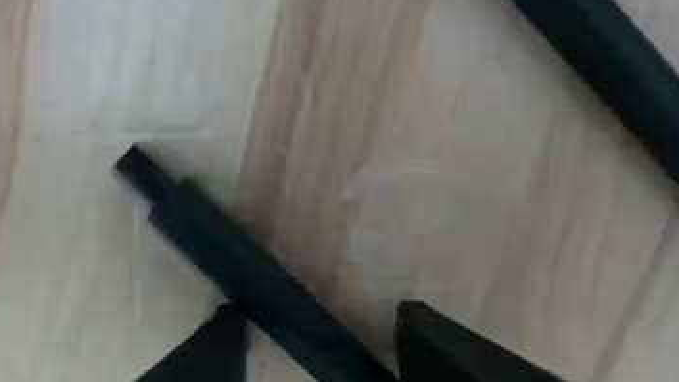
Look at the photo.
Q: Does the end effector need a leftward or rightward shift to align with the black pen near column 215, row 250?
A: left
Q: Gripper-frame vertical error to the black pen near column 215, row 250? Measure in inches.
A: 0.8 in up
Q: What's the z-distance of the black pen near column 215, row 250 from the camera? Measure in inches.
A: ~3.5 in
